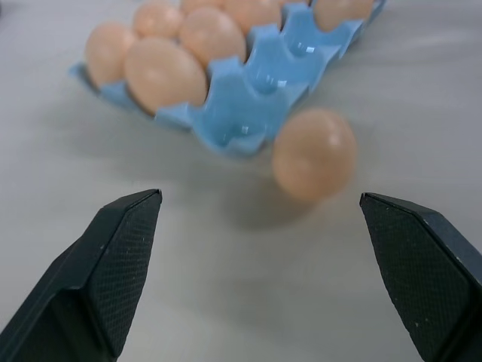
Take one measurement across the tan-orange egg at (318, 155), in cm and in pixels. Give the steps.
True size ≈ 3.8 cm
Edges: (273, 155), (355, 155)
Size in pixels = 355 - 273 = 82 px
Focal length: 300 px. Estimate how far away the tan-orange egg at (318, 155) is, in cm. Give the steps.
Distance = focal length × true size / size in pixels = 300 × 3.8 / 82 = 13.9 cm
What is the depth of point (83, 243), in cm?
6.4
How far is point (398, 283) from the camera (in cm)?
7.9
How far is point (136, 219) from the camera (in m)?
0.079
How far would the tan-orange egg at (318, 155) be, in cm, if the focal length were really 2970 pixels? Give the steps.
Distance = focal length × true size / size in pixels = 2970 × 3.8 / 82 = 137.6 cm
